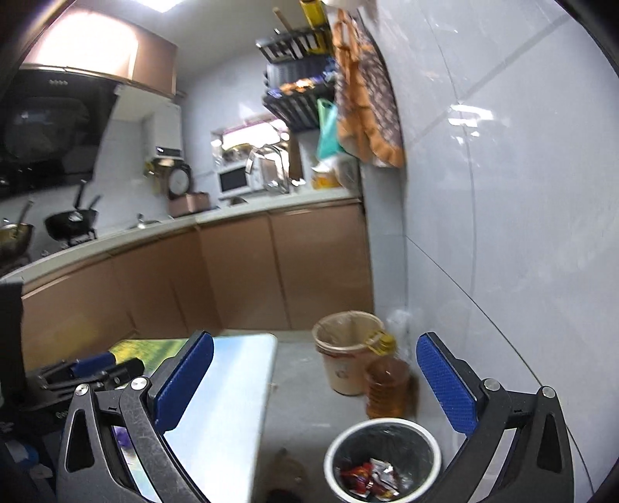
Checking: how far is the white bin at (383, 456) from my camera right now?
=> 46.8 cm from the camera.
Looking at this photo, what's the depth of the surface at (349, 225)?
=> Somewhere near 108.7 cm.
i need the depth for the tan bin at (348, 360)
=> It's about 78.9 cm away.
checking depth order, the surface at (320, 214) or the oil bottle at (387, 387) nearer the camera?
=> The nearer one is the oil bottle at (387, 387).
distance from camera to the surface at (376, 98)?
=> I'd estimate 63.3 cm.
Find the distance between the surface at (228, 283) and the camera.
=> Somewhere near 129.2 cm.
What's the camera depth reading for the surface at (252, 114)?
=> Its depth is about 153.0 cm.
How far would I have to move to get from the oil bottle at (387, 387) to the white bin at (383, 456) in a straight line?
=> Roughly 22.7 cm.
